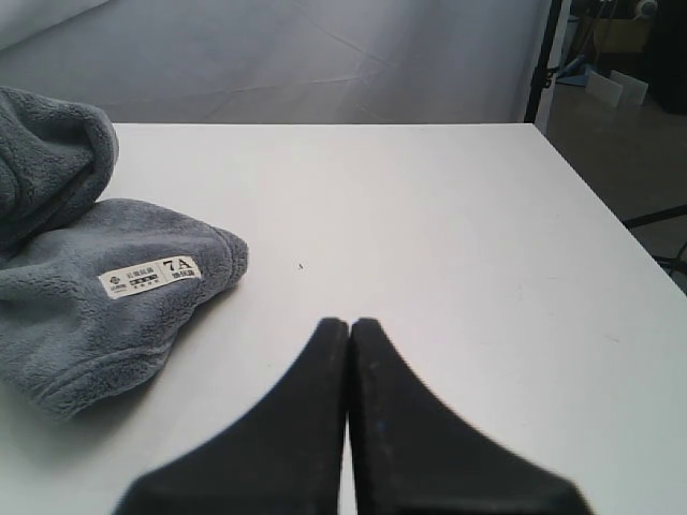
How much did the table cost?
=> I can't tell the table's price from this photo.
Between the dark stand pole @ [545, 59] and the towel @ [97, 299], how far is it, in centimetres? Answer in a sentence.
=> That's roughly 84 centimeters.
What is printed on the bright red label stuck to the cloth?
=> The label is not red but whitish, and it has a barcode and what looks like "7A" on it.
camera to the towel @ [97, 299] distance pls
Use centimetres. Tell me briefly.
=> 29 centimeters from the camera.
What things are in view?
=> White table, grey cloth with a label, dark gripper fingers, grey backdrop, dark poles, background clutter.
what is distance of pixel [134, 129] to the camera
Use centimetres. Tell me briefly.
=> Roughly 63 centimeters.
